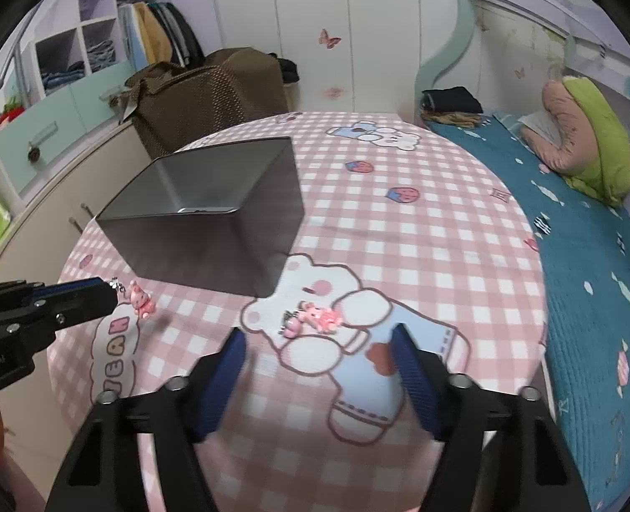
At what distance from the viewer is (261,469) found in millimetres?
91

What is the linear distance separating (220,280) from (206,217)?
0.177ft

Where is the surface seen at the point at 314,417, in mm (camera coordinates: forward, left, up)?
(109, 0, -79)

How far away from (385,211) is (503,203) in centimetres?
13.1

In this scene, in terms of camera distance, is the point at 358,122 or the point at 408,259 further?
the point at 358,122

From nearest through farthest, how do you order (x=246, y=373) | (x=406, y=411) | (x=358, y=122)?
(x=406, y=411), (x=246, y=373), (x=358, y=122)

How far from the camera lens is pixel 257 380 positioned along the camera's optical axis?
0.126 m

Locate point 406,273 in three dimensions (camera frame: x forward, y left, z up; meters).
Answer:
(0.163, -0.061, -0.011)

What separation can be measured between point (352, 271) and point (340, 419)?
0.095m

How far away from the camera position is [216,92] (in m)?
0.699

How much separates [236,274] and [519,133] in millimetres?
1670

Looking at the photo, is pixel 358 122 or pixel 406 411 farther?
pixel 358 122

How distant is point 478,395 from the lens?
0.060 m

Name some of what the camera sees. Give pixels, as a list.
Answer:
- bunny charm (140, 301)

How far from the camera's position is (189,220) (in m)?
0.123

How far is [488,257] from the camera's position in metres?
0.163

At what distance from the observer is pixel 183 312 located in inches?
6.39

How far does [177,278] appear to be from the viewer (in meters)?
0.174
